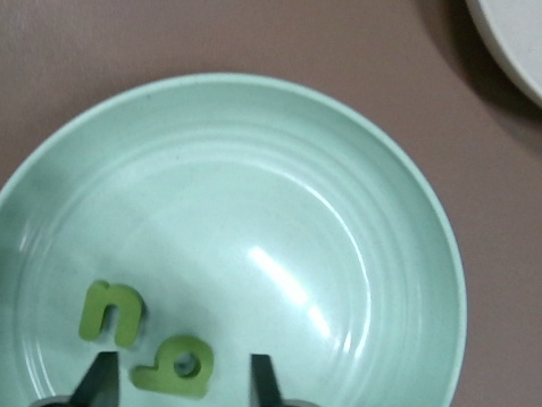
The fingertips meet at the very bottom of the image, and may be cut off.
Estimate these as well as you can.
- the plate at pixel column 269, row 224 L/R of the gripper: right
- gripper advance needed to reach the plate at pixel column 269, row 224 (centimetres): 3.3
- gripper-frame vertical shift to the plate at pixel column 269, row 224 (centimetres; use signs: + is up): 5.9
